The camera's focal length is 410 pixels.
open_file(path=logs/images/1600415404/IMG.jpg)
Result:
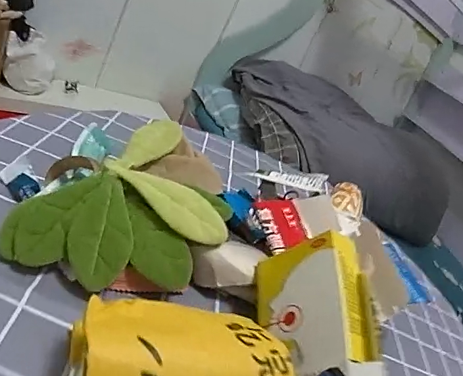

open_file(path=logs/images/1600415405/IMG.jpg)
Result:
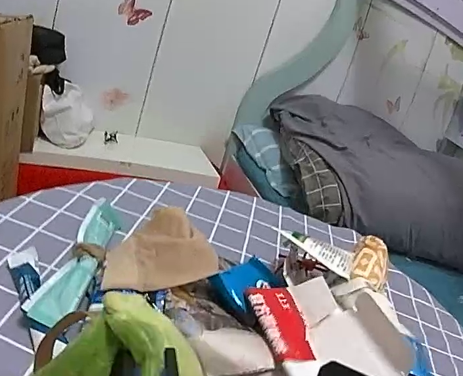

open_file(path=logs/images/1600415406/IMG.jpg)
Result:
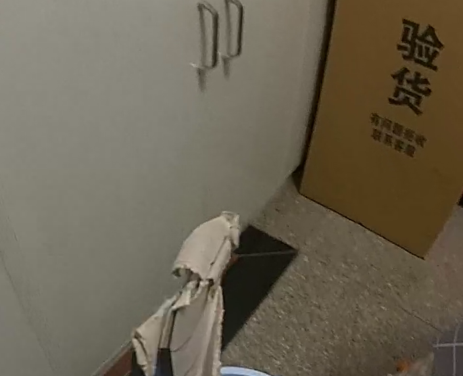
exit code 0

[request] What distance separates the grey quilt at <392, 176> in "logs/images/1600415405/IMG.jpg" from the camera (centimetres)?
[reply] 119.3
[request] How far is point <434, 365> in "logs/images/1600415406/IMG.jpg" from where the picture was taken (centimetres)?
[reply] 40.9
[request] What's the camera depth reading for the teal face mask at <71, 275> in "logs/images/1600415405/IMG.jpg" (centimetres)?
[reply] 24.2
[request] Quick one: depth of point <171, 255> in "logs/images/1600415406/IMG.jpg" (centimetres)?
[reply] 71.1
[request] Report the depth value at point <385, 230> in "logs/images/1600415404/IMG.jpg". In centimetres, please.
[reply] 140.4
